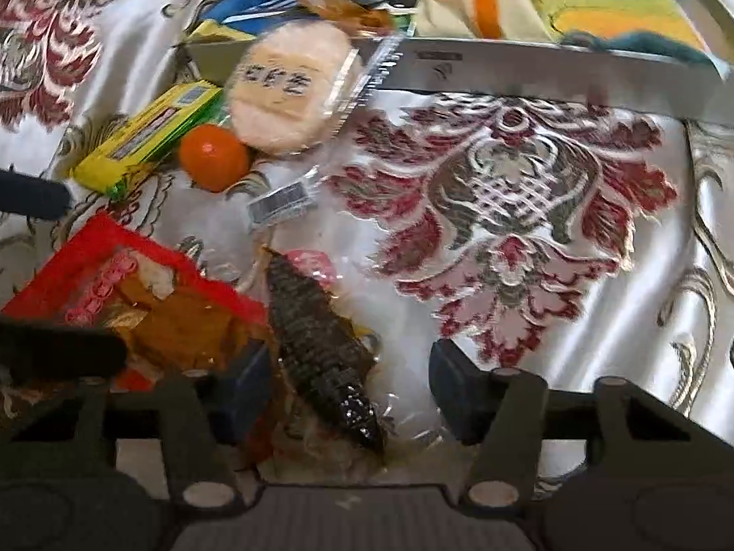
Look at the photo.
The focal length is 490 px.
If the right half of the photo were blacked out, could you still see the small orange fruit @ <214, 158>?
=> Yes
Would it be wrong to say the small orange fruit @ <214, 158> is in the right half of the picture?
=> Yes
